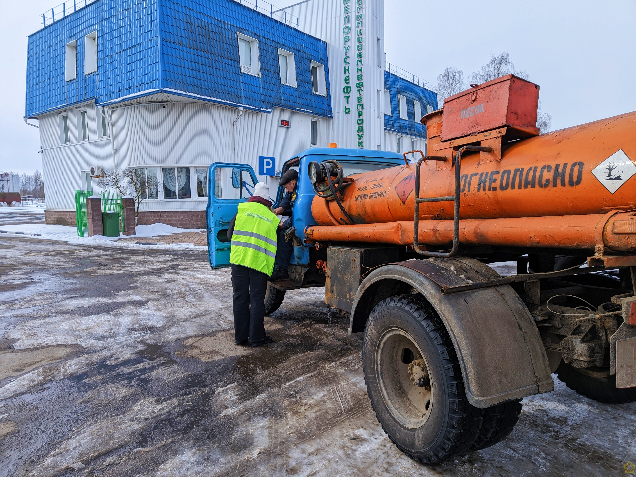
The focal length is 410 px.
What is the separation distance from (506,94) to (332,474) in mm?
2452

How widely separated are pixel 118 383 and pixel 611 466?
3.72 m

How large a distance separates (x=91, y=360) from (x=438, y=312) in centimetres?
365

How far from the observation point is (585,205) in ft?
6.75

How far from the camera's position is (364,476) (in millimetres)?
2355

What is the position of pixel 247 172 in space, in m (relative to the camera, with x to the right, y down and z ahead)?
(-1.11, -1.04, 6.39)

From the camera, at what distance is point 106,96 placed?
17828 mm

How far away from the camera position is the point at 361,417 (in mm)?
3006

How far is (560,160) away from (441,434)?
161cm

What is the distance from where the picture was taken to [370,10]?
19797 millimetres

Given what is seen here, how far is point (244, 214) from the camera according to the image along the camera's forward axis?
4.51 metres

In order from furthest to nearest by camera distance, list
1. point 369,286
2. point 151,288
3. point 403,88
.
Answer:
point 403,88, point 151,288, point 369,286

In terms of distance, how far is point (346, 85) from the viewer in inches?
843

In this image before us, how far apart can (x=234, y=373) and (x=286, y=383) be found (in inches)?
22.2

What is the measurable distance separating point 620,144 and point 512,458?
189cm

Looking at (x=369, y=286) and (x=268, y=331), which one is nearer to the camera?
(x=369, y=286)

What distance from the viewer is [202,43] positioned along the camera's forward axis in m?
16.8

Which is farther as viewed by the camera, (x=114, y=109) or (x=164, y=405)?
(x=114, y=109)

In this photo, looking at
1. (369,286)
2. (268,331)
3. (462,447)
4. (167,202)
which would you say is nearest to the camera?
(462,447)

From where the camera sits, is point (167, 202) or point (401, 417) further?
point (167, 202)

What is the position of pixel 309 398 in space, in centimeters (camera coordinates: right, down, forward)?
(-7, 129, 329)

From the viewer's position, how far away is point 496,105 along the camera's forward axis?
96.7 inches

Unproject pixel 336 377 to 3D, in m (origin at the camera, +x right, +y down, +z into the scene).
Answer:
(0.16, 1.26, 3.68)
